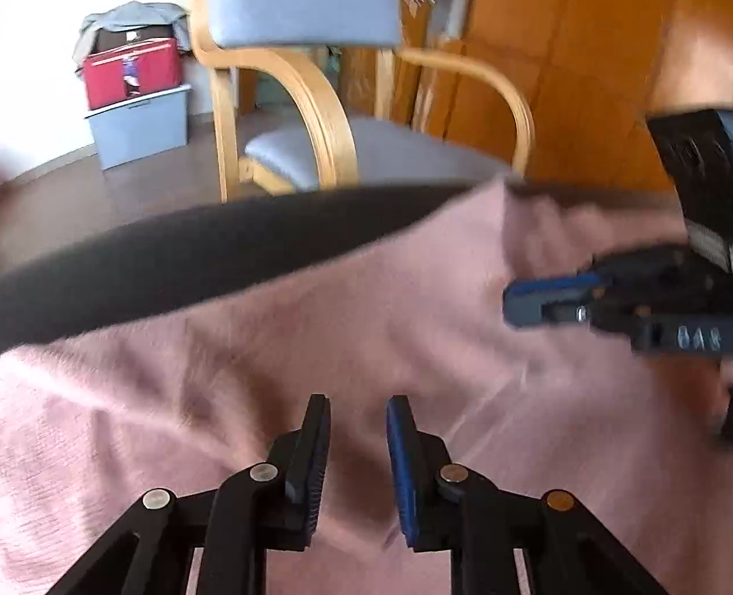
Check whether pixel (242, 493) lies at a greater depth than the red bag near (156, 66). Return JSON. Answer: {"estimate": false}
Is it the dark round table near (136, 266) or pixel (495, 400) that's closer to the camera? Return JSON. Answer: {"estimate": "pixel (495, 400)"}
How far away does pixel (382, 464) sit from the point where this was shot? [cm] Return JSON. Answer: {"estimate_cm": 13.5}
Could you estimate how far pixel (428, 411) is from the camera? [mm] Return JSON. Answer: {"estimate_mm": 155}
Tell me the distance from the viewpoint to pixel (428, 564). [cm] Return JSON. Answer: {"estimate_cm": 10.7}
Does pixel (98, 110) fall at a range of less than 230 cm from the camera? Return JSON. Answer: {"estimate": true}
